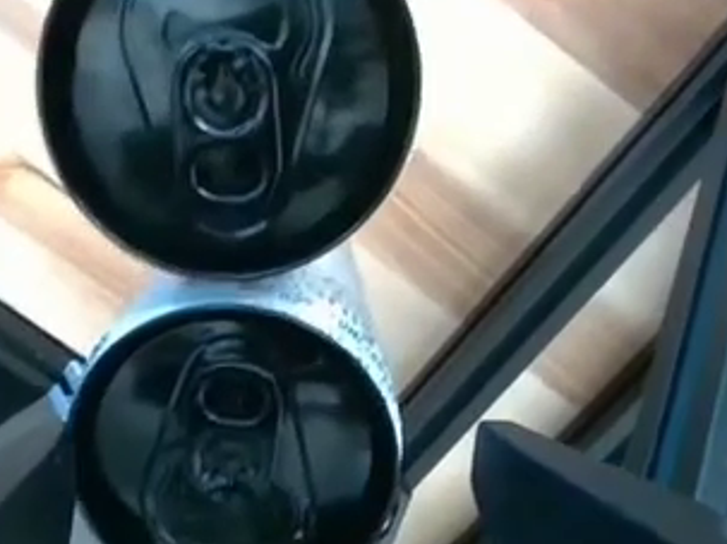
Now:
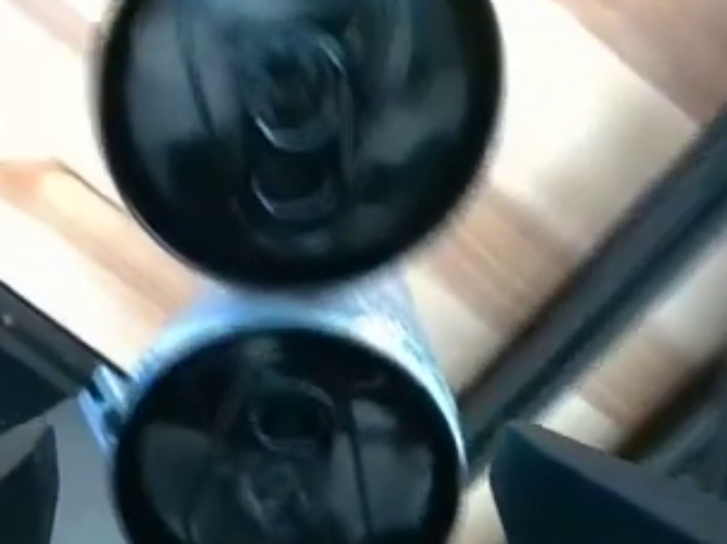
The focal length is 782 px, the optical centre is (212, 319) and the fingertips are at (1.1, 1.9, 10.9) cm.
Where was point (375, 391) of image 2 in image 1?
[316, 370]
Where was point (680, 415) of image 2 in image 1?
[620, 398]
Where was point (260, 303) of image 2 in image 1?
[203, 287]
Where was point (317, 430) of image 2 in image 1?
[262, 408]
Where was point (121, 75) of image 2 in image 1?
[66, 74]
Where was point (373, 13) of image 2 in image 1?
[297, 14]
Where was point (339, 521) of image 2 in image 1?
[286, 493]
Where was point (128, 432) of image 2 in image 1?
[84, 412]
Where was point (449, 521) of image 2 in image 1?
[389, 489]
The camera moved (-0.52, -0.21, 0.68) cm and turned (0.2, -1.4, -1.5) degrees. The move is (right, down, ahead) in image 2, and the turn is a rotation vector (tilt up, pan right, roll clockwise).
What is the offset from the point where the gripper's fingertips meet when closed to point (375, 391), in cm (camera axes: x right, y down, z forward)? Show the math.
In image 1: (316, 370)
Lens distortion: small
Without the rotation = (316, 370) rotated by (-0.2, 1.4, 1.5) degrees = (334, 376)
Shift in x = 334 − 375 = -41 px
Pixels from centre = 334 − 212 = 122 px
Depth = (focal length × move right − pixels from centre × move ahead) / shift = (782 × (-0.52) − 122 × 0.68) / (-41) = (-406.64 − 82.96) / (-41) = -489.6 / (-41) = 11.9 cm
Right of the camera = (x − centre x) × depth / focal length = (375 − 212) × 11.9 / 782 = 2.5 cm
Down from the camera = (y − centre y) × depth / focal length = (391 − 319) × 11.9 / 782 = 1.1 cm
Offset = (right, down, depth) − fingertips = (2.5, 1.1, 11.9) − (1.1, 1.9, 10.9) = (1.4, -0.8, 1.0) cm
Would the fingertips close on that exact spot? maybe
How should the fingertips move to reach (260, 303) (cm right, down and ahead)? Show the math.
In image 1: (203, 287)
Lens distortion: small
Without the rotation = (203, 287) rotated by (-0.2, 1.4, 1.5) degrees = (223, 290)
Shift in x = 223 − 260 = -37 px
Pixels from centre = 223 − 212 = 11 px
Depth = (focal length × move right − pixels from centre × move ahead) / shift = (782 × (-0.52) − 11 × 0.68) / (-37) = (-406.64 − 7.48) / (-37) = -414.12 / (-37) = 11.2 cm
Right of the camera = (x − centre x) × depth / focal length = (260 − 212) × 11.2 / 782 = 0.7 cm
Down from the camera = (y − centre y) × depth / focal length = (303 − 319) × 11.2 / 782 = -0.2 cm
Offset = (right, down, depth) − fingertips = (0.7, -0.2, 11.2) − (1.1, 1.9, 10.9) = (-0.4, -2.1, 0.3) cm
Would the fingertips close on that exact spot? no
